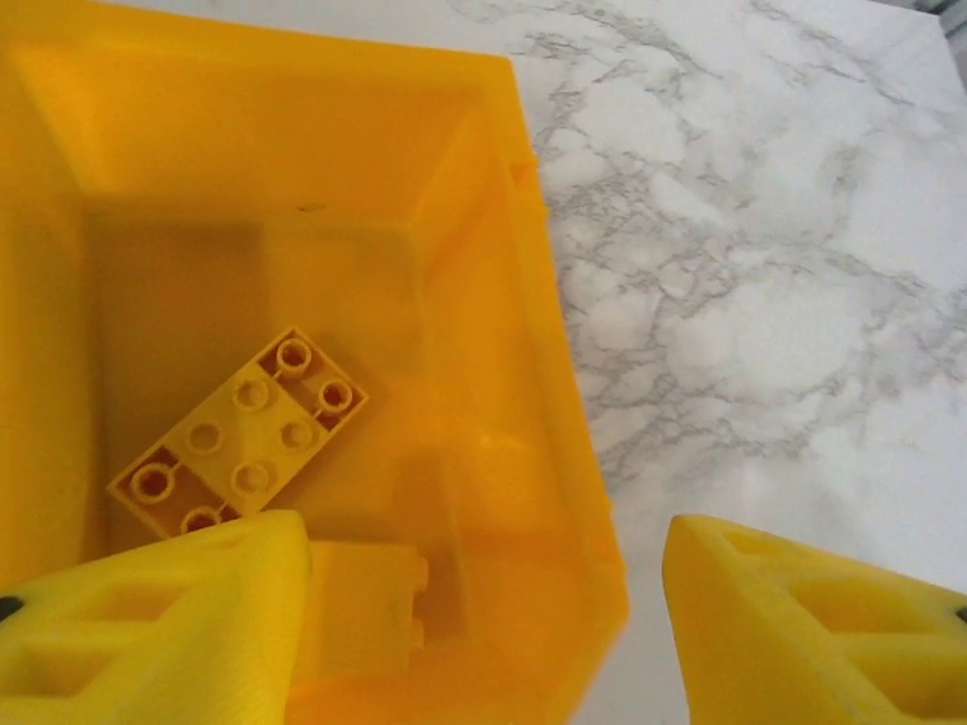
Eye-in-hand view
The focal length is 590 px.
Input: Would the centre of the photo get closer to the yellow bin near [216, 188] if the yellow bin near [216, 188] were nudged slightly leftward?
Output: No
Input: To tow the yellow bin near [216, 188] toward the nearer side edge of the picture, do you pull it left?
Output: Yes
